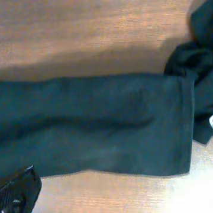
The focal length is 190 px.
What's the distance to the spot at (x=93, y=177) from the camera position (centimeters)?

approximately 28.1 centimeters

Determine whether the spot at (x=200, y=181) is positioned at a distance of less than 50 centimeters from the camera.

yep

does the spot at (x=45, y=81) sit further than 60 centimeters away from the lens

nope

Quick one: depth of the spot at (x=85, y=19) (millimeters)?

approximately 290 millimeters

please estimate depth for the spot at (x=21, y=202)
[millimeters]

approximately 87 millimeters

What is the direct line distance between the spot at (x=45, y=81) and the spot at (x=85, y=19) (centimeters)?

approximately 11.1 centimeters

